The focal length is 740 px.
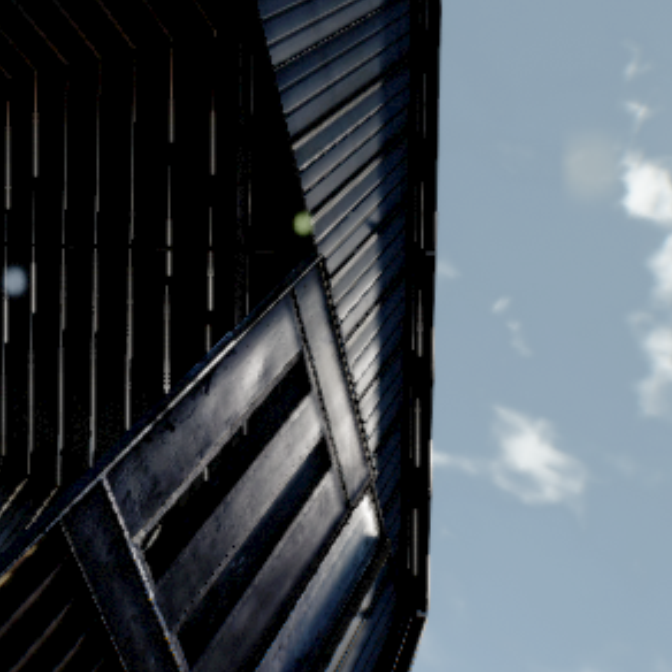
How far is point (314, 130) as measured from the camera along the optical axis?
39.3 feet

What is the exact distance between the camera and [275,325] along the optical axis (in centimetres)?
1112

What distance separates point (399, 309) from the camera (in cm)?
1535

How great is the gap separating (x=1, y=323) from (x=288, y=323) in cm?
1545

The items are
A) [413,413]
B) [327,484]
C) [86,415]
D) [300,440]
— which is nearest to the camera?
[300,440]

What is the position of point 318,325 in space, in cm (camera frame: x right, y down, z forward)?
(-33, -18, 1226)

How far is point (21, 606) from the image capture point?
7396mm

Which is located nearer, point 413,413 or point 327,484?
point 327,484

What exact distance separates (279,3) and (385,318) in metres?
6.40

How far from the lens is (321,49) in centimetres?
1198

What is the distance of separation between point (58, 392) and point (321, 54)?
1418 centimetres

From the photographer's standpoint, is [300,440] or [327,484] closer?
[300,440]

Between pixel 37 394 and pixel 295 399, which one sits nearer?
pixel 295 399

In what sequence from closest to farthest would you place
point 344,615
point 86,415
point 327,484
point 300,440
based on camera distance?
point 300,440 → point 327,484 → point 344,615 → point 86,415

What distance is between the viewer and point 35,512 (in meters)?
21.5

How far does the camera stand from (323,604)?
13400 mm

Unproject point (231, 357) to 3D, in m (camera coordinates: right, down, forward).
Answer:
(-1.47, 0.31, 10.22)

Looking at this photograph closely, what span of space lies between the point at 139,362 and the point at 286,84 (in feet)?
36.2

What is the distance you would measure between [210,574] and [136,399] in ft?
35.2

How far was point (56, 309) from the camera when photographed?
21.6m

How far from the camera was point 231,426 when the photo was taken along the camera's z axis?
10358 mm

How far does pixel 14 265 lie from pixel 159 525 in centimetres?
955

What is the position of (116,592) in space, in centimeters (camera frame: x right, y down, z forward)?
(-258, 299, 864)
